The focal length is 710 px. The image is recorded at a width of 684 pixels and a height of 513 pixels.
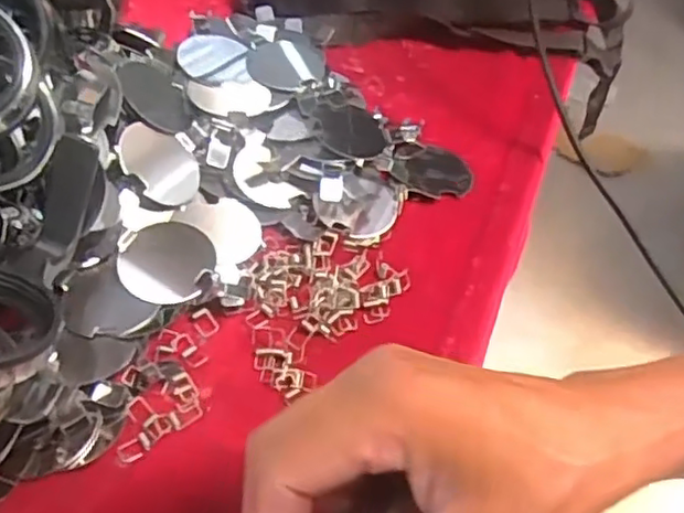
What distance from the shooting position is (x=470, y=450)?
0.203m

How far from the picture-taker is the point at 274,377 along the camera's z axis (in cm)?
37.9

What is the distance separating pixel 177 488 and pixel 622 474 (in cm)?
21.2

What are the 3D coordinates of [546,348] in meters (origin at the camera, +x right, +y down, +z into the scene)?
(0.348, 0.156, 1.202)

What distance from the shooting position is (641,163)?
1687mm

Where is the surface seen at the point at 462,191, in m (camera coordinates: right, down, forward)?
(0.083, -0.045, 0.484)

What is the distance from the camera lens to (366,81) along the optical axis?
1.862 ft

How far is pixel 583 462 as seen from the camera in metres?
0.216

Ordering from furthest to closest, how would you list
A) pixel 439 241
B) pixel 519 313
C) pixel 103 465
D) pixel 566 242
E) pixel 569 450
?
pixel 566 242
pixel 519 313
pixel 439 241
pixel 103 465
pixel 569 450

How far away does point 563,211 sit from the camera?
161.8cm

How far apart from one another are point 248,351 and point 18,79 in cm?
18.8

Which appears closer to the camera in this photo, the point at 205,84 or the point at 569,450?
the point at 569,450

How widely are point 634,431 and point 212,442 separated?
0.210 metres

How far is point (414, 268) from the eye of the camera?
0.436 meters

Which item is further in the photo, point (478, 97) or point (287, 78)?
point (478, 97)

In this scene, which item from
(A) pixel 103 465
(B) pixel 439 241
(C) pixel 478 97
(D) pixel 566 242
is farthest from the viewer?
(D) pixel 566 242

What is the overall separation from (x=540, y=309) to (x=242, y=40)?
911mm

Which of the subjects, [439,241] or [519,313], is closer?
[439,241]

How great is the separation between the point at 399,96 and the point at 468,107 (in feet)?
0.177

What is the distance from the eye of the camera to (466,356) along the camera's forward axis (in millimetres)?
400

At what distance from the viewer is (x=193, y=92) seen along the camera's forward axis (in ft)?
1.600

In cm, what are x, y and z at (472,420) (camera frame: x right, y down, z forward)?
(3.8, 4.8, 20.7)

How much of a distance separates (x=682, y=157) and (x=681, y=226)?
164 mm
